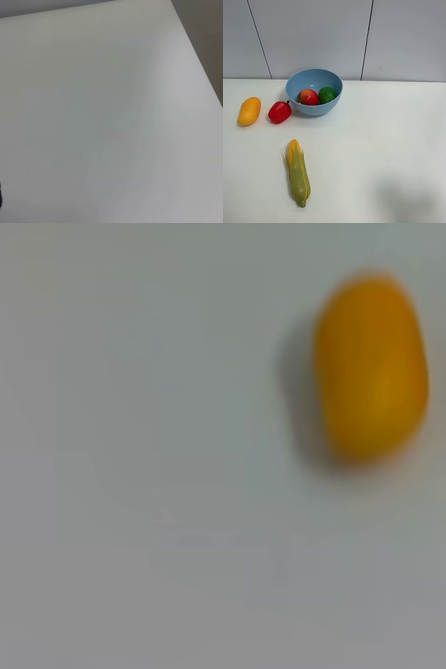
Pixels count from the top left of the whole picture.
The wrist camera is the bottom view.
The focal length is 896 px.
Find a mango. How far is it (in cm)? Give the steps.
Location: (371, 367)
Opposite edges: (316, 376), (426, 360)
Span in pixels = √((426 − 316)² + (376 − 360)²) = 111 px
Actual span ≈ 5.6 cm
Distance = focal length × actual span / span in pixels = 896 × 5.6 / 111 = 45.2 cm
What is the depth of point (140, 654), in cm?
38.1
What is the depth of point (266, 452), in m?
0.457
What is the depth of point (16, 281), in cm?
54.5
